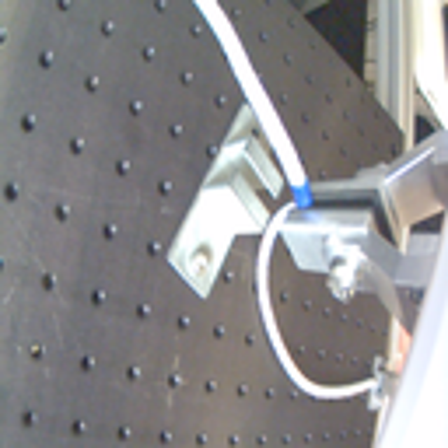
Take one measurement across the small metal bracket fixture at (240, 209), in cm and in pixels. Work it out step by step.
Actual size ≈ 3.7 cm
Edges: (200, 189), (265, 222)
Apparent size = √((265 − 200)² + (222 − 189)²) = 73 px
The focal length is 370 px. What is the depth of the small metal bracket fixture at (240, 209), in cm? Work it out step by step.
Depth = focal length × actual size / apparent size = 370 × 3.7 / 73 = 18.8 cm
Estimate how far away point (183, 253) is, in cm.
18.7
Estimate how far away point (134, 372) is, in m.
0.17
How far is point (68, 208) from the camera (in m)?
0.15
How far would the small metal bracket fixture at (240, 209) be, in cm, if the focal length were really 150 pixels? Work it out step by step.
Depth = focal length × actual size / apparent size = 150 × 3.7 / 73 = 7.6 cm
